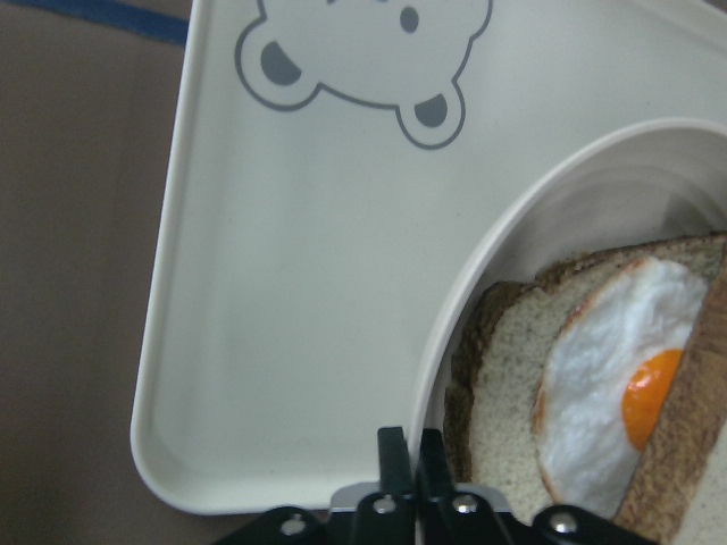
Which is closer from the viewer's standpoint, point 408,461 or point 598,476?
point 408,461

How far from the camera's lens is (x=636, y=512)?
0.575 ft

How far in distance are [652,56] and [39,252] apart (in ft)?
1.019

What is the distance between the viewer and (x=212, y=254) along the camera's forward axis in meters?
0.208

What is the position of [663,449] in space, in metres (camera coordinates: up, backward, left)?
(-0.059, -0.176, -0.100)

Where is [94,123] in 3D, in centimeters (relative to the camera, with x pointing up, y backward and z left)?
(5.5, -19.1, 9.8)

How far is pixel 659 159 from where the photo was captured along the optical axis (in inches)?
7.69

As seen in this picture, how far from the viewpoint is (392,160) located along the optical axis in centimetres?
23.3

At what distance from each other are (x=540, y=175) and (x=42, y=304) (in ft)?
0.733

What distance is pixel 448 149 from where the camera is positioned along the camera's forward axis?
0.796 feet

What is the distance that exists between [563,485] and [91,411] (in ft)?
0.572

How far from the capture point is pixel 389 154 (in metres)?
0.233

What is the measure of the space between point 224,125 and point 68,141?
55mm

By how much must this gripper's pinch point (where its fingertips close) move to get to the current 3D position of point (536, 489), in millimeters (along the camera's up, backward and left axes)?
(-17, -23, -47)

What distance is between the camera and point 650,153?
19.3cm

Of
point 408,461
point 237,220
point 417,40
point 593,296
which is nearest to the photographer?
point 408,461

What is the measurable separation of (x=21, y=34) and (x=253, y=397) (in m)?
0.157

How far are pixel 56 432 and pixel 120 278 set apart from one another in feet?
0.200

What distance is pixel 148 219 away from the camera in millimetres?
200

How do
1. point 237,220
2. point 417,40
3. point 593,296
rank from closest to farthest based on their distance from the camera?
point 593,296 < point 237,220 < point 417,40

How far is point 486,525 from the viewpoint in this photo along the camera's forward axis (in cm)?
10.6

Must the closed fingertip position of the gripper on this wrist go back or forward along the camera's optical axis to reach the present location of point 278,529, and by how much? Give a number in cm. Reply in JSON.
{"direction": "back", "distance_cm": 5.7}

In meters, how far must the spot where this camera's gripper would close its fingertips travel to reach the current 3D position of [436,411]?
0.022

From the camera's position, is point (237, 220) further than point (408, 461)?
Yes

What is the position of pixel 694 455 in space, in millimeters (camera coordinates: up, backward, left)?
(-61, -177, -110)

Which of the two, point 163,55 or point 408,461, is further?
point 163,55

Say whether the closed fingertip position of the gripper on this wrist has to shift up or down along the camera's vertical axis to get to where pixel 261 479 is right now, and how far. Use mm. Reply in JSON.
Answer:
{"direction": "down", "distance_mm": 28}
